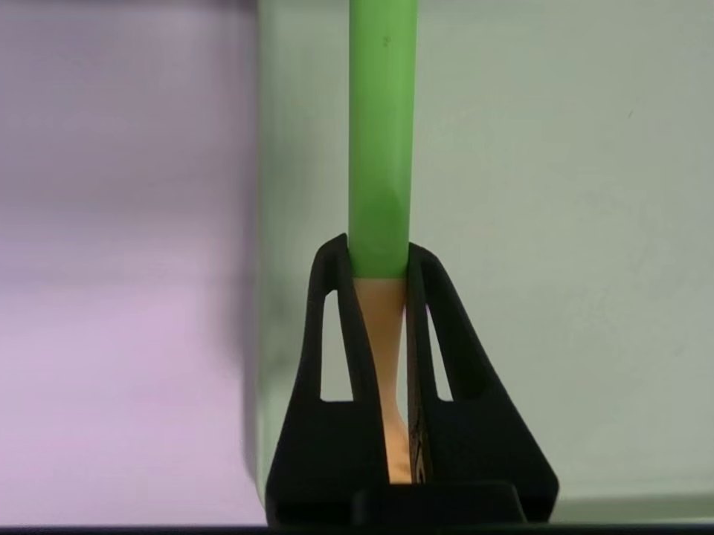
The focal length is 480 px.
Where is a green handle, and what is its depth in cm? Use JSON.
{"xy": [383, 34], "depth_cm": 9.8}
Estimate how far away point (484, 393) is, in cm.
8.3
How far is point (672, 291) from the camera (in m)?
0.225
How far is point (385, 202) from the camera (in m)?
0.109
